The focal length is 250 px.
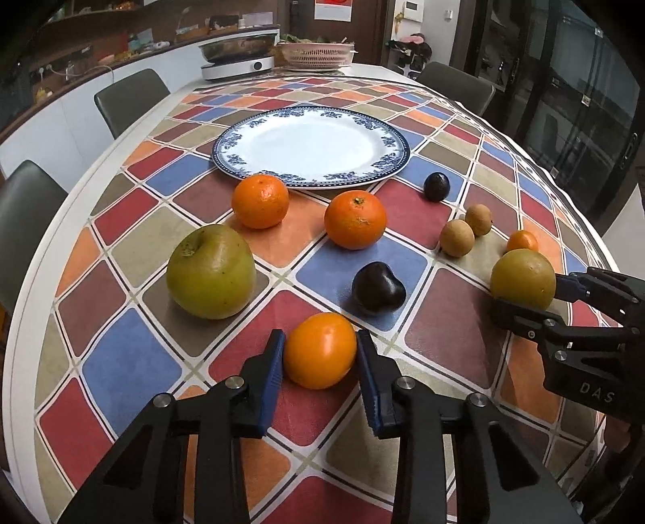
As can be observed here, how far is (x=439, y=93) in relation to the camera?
22.47 inches

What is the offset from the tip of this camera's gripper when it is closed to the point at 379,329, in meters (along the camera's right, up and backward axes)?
(0.034, 0.004, -0.003)

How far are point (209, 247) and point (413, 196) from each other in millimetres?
176

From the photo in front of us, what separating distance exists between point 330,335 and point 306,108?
13.14 inches

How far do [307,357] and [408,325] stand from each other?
0.224ft

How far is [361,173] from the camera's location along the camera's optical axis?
20.1cm

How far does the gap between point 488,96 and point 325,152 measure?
676 mm

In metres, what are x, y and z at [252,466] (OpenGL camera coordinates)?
(-0.032, -0.091, -0.089)

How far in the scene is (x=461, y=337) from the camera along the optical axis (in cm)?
13.0

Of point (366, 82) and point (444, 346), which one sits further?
point (366, 82)

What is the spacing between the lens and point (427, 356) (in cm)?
12.4

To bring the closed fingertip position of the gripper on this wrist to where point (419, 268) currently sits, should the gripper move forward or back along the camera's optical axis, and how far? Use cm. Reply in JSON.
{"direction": "forward", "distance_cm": 2.8}

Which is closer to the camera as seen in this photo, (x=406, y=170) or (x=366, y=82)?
(x=406, y=170)

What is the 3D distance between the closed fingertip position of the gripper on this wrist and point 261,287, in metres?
0.046

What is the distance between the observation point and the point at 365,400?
86 mm

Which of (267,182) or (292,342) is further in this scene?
(267,182)

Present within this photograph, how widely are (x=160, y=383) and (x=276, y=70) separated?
930mm

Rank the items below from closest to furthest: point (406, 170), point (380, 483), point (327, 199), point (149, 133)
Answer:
point (380, 483) → point (327, 199) → point (406, 170) → point (149, 133)

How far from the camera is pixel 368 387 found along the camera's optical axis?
0.265 ft

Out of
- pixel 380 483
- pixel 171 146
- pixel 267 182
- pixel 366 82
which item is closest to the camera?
pixel 380 483

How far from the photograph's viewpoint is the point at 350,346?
0.105 meters

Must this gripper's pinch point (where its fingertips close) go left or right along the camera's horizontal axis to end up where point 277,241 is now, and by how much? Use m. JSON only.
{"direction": "left", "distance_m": 0.029}

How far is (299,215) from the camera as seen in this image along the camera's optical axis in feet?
0.600

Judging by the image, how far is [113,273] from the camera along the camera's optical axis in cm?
14.7

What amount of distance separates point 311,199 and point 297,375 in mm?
140

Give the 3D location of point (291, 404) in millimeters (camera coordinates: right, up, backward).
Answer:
(-14, -63, -109)

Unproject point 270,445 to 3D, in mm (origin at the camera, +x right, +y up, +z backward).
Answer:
(-24, -82, -96)
